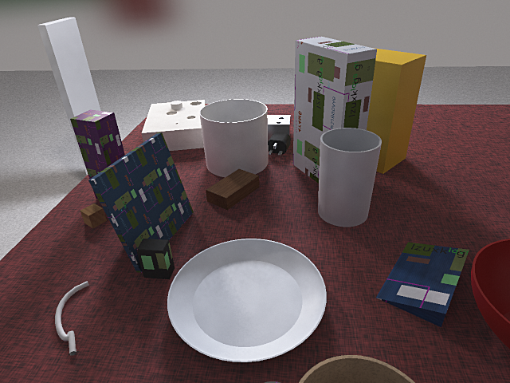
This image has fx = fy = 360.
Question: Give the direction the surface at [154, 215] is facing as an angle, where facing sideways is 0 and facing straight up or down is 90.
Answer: 13°

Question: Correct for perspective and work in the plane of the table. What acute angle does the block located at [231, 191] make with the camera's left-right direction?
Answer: 53°

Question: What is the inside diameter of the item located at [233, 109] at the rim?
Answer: 13.4 cm

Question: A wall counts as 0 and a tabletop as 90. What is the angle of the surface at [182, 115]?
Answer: 90°

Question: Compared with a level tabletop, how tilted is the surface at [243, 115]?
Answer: 90°

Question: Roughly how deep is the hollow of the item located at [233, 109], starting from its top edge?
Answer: 11.3 cm

